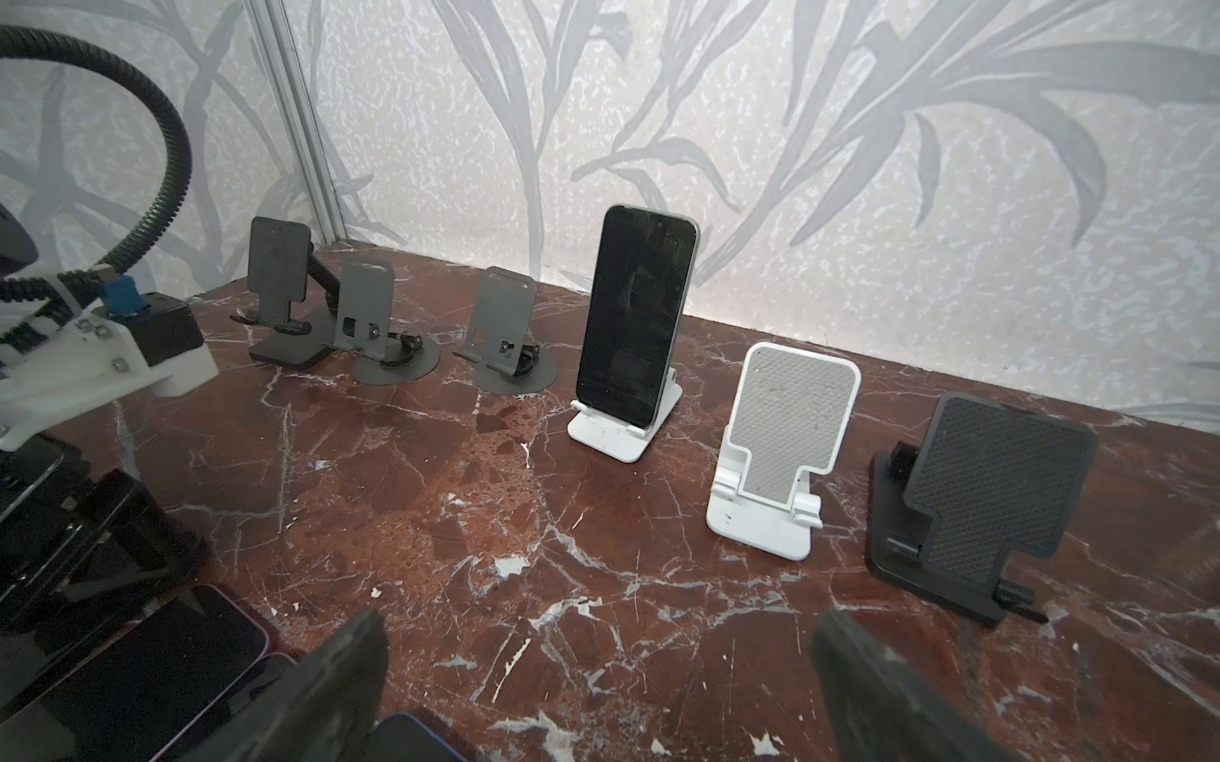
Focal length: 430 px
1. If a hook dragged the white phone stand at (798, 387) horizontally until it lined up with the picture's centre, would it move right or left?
left
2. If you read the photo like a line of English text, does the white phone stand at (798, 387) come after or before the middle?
after
